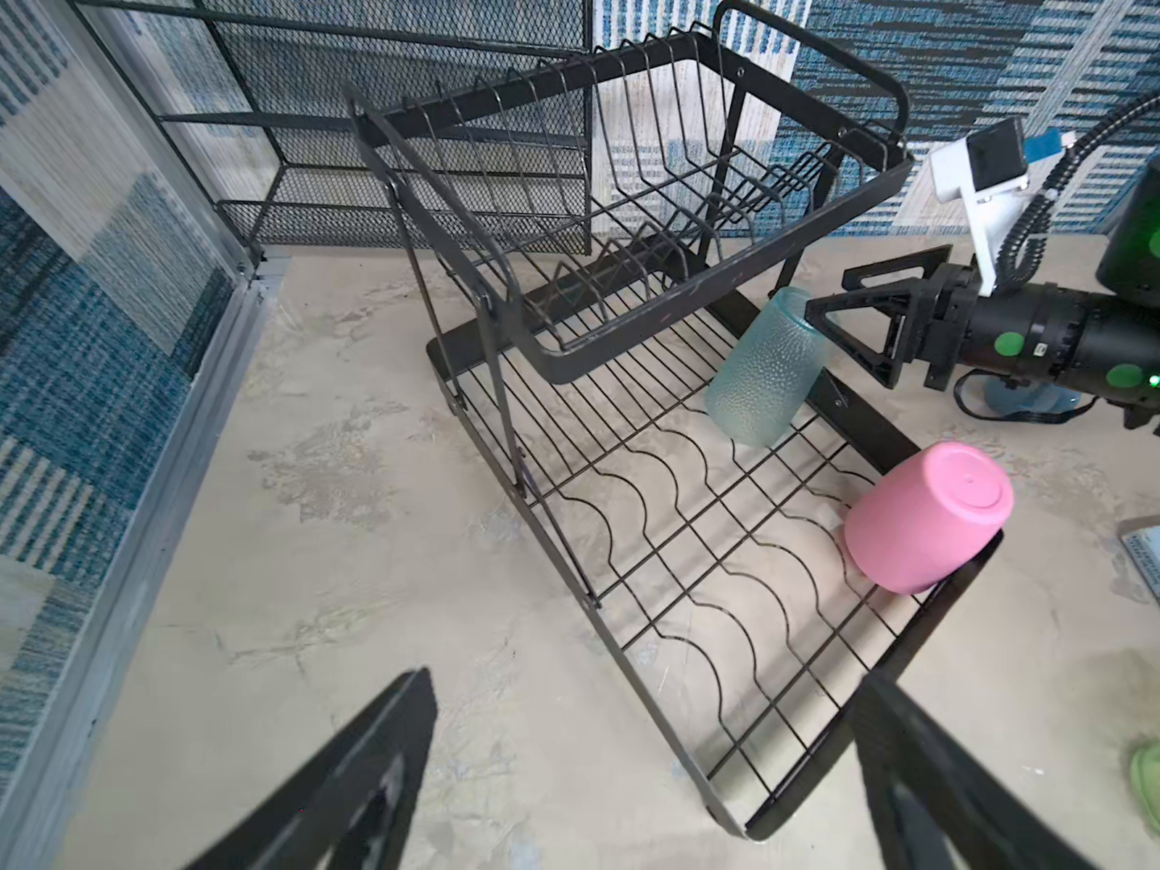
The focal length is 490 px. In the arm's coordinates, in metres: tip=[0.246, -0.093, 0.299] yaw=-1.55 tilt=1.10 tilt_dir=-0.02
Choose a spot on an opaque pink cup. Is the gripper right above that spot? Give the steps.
Opaque pink cup: at (937, 509)
Spot straight below the gripper: (609, 772)
Gap right in the picture: about 0.203 m
Gap up in the picture: about 0.128 m
Picture right, in the arm's axes = (cos(yaw), sin(yaw)) = (cos(-1.55), sin(-1.55)) = (0.021, -1.000)
Picture up, in the arm's axes = (-sin(yaw), cos(yaw)) = (1.000, 0.021)
Move = gap right * picture right + gap up * picture up = 0.203 * (0.021, -1.000) + 0.128 * (1.000, 0.021) = (0.132, -0.200) m
New position = tip + move = (0.246, -0.093) + (0.132, -0.200) = (0.378, -0.293) m
Distance to move = sqrt(0.132^2 + (-0.200)^2) = 0.240 m
Lined up (within 0.02 m)? 0.240 >= 0.02, so no
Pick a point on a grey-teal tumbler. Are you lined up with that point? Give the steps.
Grey-teal tumbler: at (757, 391)
Spot straight below the gripper: (609, 772)
Gap right in the picture: about 0.113 m
Gap up in the picture: about 0.252 m
Picture right, in the arm's axes = (cos(yaw), sin(yaw)) = (cos(-1.55), sin(-1.55)) = (0.021, -1.000)
Picture up, in the arm's axes = (-sin(yaw), cos(yaw)) = (1.000, 0.021)
Move = gap right * picture right + gap up * picture up = 0.113 * (0.021, -1.000) + 0.252 * (1.000, 0.021) = (0.254, -0.108) m
New position = tip + move = (0.246, -0.093) + (0.254, -0.108) = (0.500, -0.201) m
Distance to move = sqrt(0.254^2 + (-0.108)^2) = 0.276 m
Lined up (within 0.02 m)? 0.276 >= 0.02, so no
